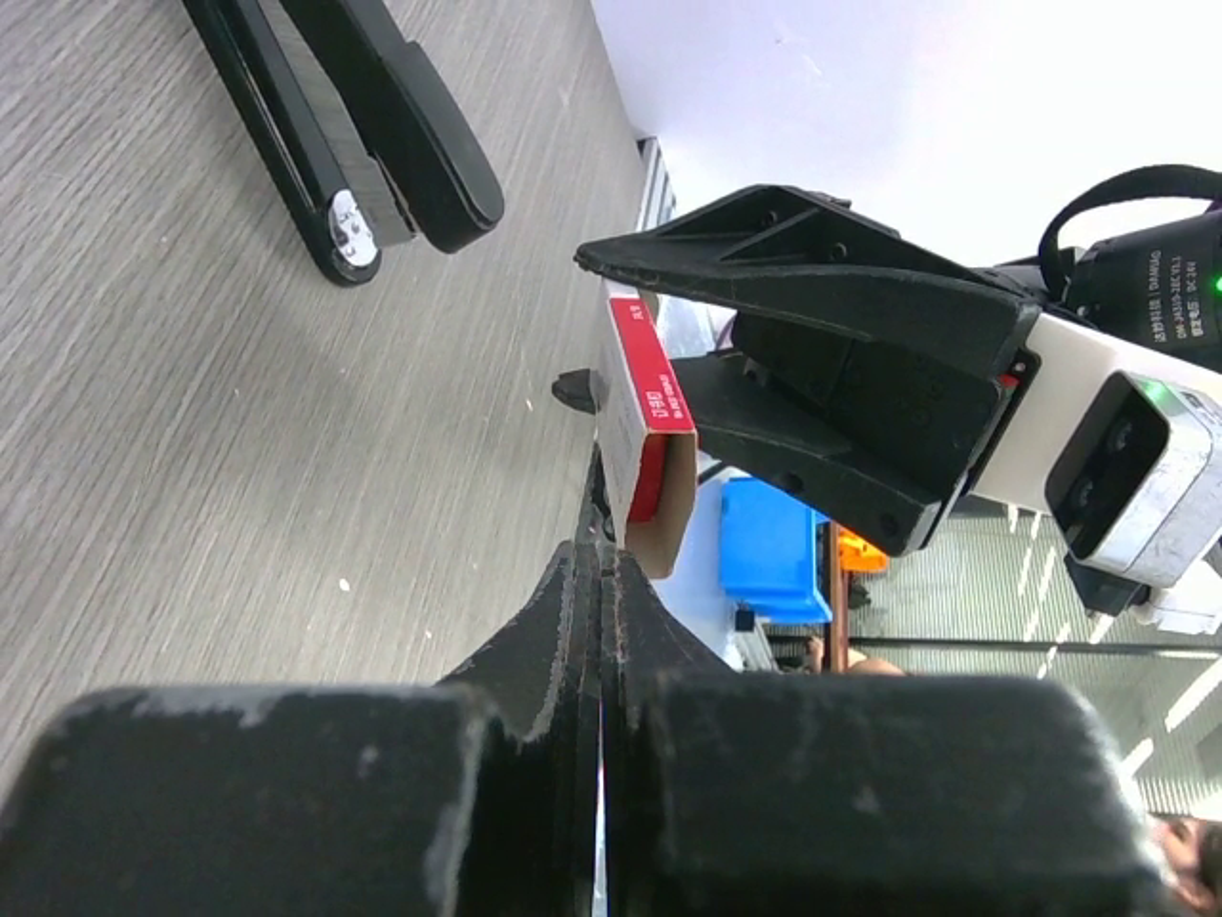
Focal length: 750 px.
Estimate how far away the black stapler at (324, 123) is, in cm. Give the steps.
True size ≈ 6.7 cm
Edge pixels: (262, 155), (434, 67)
Size in pixels = √((434 − 262)² + (155 − 67)²) = 193 px
Depth = focal length × true size ÷ size in pixels = 750 × 6.7 ÷ 193 = 26.0 cm
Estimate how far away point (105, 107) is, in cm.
20.3
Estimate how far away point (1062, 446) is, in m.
0.214
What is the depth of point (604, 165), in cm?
59.6
